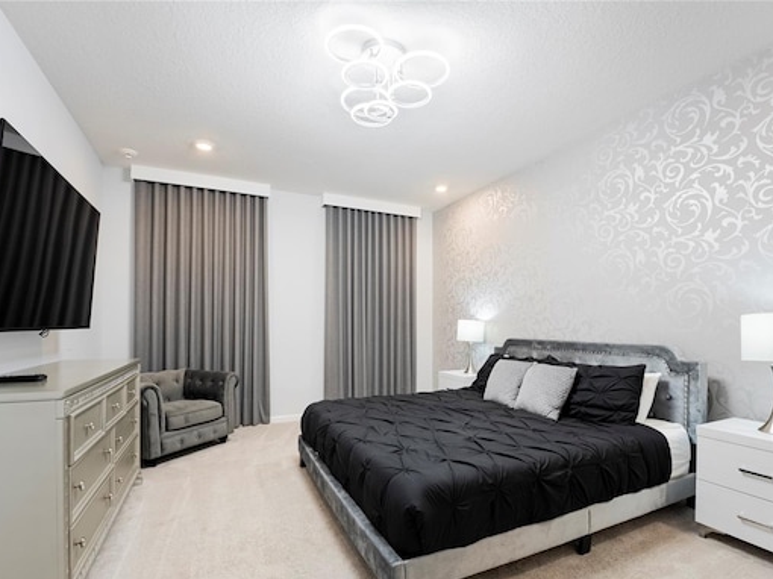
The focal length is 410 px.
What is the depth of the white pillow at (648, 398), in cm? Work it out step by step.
Edges: (654, 372), (637, 423)
True span ~ 36.7 cm
Span in the image = sqrt((654 - 637)**2 + (423 - 372)**2) = 54 px
Depth = focal length * true span / span in the image = 410 * 36.7 / 54 = 278.6 cm
